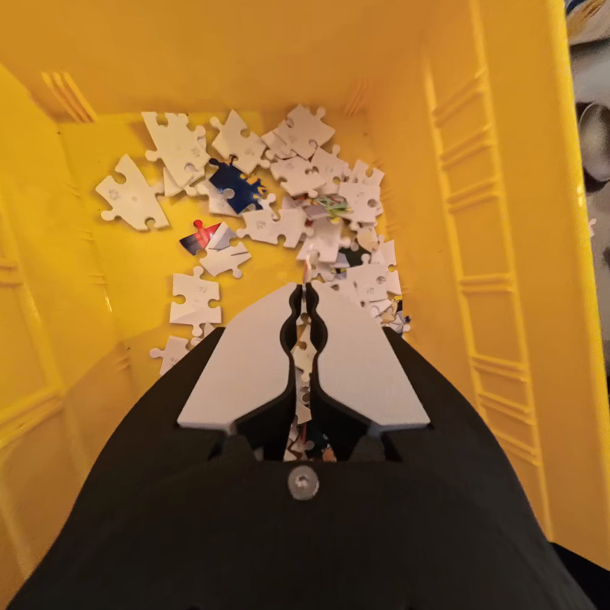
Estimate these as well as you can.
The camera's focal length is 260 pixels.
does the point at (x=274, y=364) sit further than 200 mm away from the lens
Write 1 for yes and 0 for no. 0
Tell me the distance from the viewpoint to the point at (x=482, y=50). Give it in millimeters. About 113 mm
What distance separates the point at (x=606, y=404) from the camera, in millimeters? About 107 mm
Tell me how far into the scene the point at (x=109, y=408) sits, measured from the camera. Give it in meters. About 0.119 m
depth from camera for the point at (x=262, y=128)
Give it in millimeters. About 159 mm
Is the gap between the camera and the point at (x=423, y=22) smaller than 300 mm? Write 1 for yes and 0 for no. 1
